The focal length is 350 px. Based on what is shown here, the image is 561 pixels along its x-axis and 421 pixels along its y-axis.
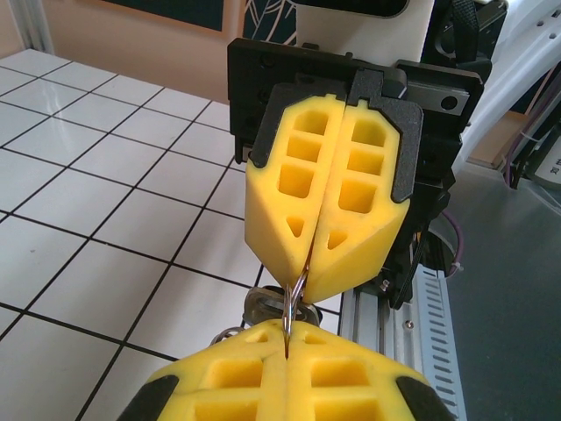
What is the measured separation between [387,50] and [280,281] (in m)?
0.101

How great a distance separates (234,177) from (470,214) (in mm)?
387

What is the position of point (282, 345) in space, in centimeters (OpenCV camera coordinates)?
(0.1, 2.9, 7.6)

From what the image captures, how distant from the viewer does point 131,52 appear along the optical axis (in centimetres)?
72.6

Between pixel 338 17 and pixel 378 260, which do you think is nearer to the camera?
pixel 378 260

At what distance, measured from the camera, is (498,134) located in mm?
659

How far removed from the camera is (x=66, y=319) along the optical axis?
32.6cm

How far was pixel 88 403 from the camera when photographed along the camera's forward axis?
28.1 centimetres

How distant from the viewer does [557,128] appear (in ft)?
2.007

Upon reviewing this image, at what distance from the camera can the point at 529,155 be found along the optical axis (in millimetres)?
639

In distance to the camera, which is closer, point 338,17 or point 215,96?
point 338,17

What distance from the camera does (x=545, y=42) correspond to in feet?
1.088

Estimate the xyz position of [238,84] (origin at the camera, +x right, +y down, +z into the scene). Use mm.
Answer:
(-17, -53, 144)

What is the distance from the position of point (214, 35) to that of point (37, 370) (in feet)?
2.025

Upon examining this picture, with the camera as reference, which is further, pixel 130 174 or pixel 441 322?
pixel 130 174

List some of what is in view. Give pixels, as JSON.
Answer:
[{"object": "keyring", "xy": [296, 285]}]

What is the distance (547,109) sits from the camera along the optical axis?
58.9 centimetres

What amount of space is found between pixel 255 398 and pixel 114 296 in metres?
0.340
